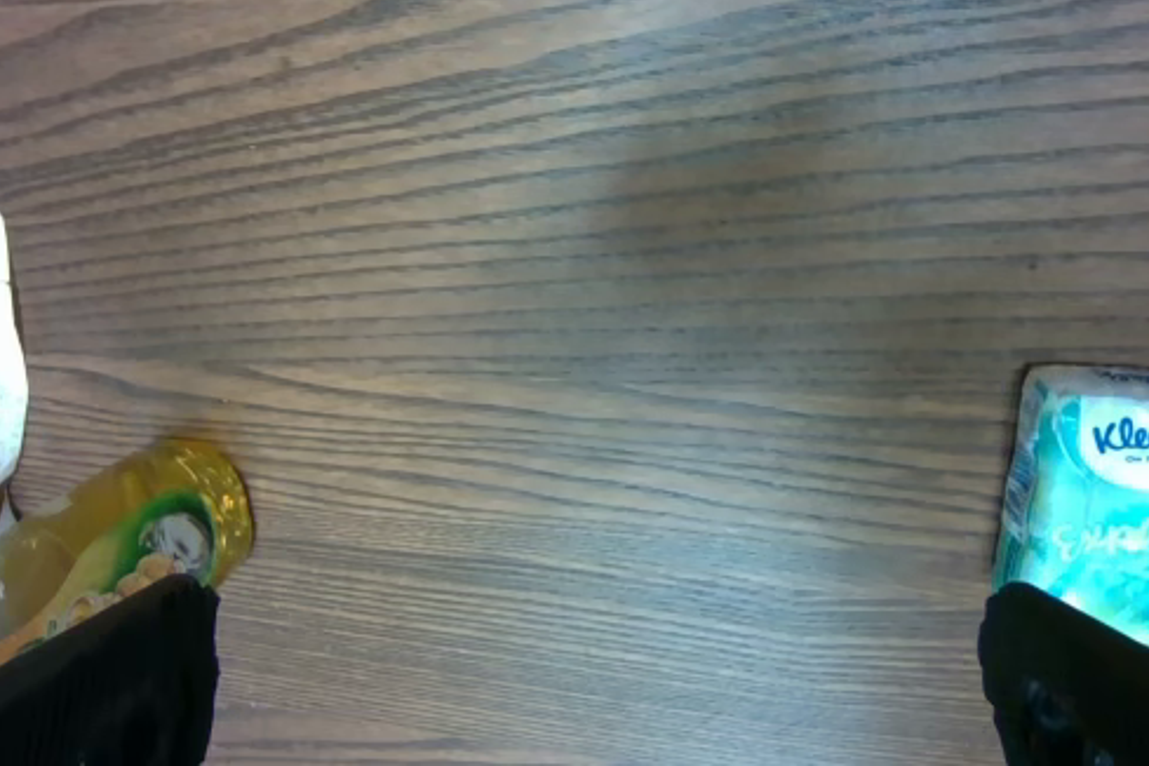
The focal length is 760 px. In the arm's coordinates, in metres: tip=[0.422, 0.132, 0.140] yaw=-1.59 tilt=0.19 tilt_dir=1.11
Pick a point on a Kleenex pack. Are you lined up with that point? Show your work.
Kleenex pack: pixel (1138, 459)
Spot straight below the gripper: (703, 293)
Gap right in the picture: about 0.112 m
Gap up in the picture: about -0.026 m
Picture right, in the arm's axes = (cos(yaw), sin(yaw)) = (cos(-1.59), sin(-1.59)) = (-0.019, -1.000)
Picture up, in the arm's axes = (-sin(yaw), cos(yaw)) = (1.000, -0.019)
Move = gap right * picture right + gap up * picture up = 0.112 * (-0.019, -1.000) + (-0.026) * (1.000, -0.019) = (-0.028, -0.112) m
Target = tip + move = (0.422, 0.132) + (-0.028, -0.112) = (0.394, 0.020) m
Length of the move = sqrt((-0.028)^2 + (-0.112)^2) = 0.115 m
Lined up (within 0.02 m)? 0.115 >= 0.02, so no
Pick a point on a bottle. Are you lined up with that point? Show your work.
Bottle: pixel (151, 520)
Spot straight below the gripper: (703, 293)
Gap right in the picture: about -0.177 m
Gap up in the picture: about -0.078 m
Picture right, in the arm's axes = (cos(yaw), sin(yaw)) = (cos(-1.59), sin(-1.59)) = (-0.019, -1.000)
Picture up, in the arm's axes = (-sin(yaw), cos(yaw)) = (1.000, -0.019)
Move = gap right * picture right + gap up * picture up = -0.177 * (-0.019, -1.000) + (-0.078) * (1.000, -0.019) = (-0.075, 0.178) m
Target = tip + move = (0.422, 0.132) + (-0.075, 0.178) = (0.347, 0.310) m
Length of the move = sqrt((-0.075)^2 + 0.178^2) = 0.193 m
Lined up (within 0.02 m)? 0.193 >= 0.02, so no
